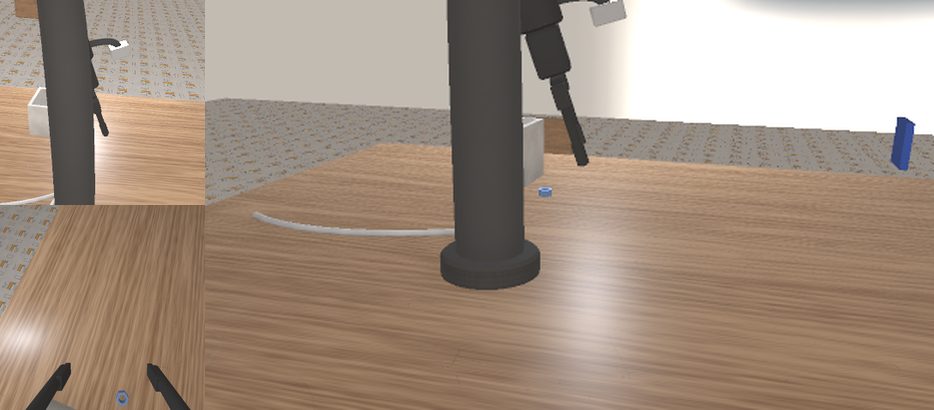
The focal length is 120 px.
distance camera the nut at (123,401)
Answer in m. 0.174 m
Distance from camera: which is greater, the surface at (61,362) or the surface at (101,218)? the surface at (101,218)
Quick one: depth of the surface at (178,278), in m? 0.224 m
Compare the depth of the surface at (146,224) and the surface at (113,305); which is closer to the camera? the surface at (113,305)
